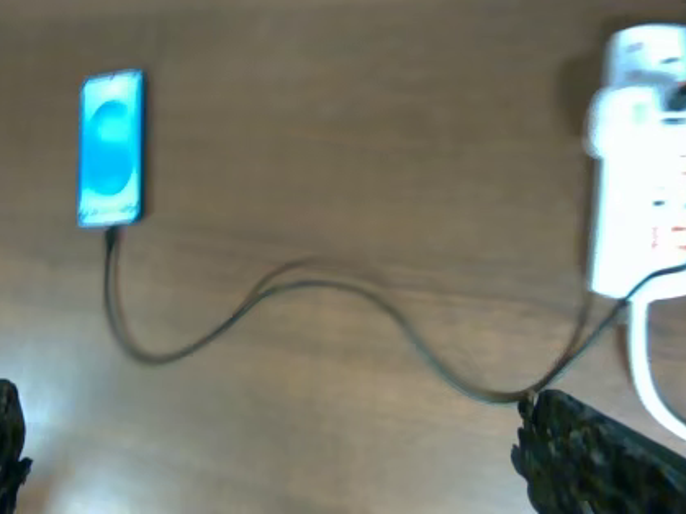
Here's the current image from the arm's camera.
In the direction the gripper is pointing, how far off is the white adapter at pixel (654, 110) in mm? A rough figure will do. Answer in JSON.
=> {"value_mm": 293}
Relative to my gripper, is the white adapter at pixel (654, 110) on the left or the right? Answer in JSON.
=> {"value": "right"}
